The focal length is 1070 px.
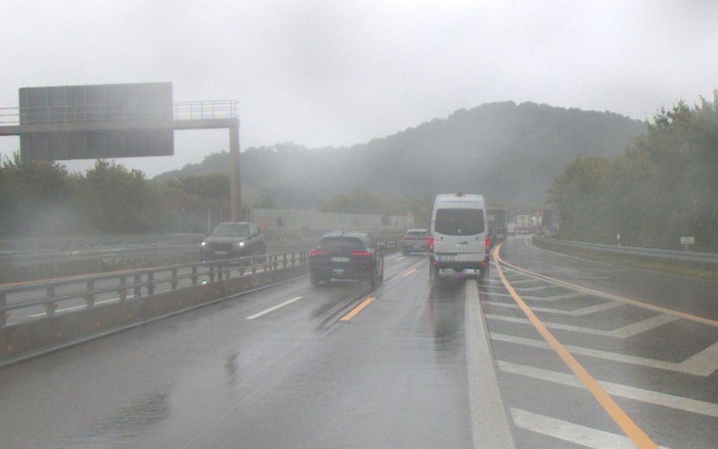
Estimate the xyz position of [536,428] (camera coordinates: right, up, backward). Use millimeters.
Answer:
(1398, -1542, -8345)

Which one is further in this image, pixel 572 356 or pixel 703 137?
pixel 703 137

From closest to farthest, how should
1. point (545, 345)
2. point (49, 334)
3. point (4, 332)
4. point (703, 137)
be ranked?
point (4, 332), point (49, 334), point (545, 345), point (703, 137)

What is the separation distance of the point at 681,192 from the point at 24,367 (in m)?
44.9

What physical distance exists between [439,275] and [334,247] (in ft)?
20.7

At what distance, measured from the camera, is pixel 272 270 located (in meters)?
29.3

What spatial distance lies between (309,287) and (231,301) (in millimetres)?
4168

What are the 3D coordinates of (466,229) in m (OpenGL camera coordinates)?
(3.40, -0.15, -33.65)

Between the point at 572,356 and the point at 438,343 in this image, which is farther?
the point at 438,343

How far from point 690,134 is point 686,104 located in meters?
1.67

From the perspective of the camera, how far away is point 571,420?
851 centimetres

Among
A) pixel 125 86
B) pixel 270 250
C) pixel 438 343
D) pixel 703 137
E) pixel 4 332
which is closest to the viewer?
pixel 4 332

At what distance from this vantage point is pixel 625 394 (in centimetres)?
1017

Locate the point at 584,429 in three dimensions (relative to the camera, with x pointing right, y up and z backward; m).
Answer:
(1.73, -1.51, -8.12)

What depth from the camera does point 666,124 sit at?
53.9m

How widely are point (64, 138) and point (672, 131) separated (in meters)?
36.1

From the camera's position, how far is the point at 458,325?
110ft

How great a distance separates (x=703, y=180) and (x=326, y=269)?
2533 centimetres

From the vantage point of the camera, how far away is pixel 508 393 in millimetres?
10125

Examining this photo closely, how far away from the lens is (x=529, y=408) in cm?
919

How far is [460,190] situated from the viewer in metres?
33.6

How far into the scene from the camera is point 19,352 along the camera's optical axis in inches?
498

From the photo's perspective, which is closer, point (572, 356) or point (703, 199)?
point (572, 356)
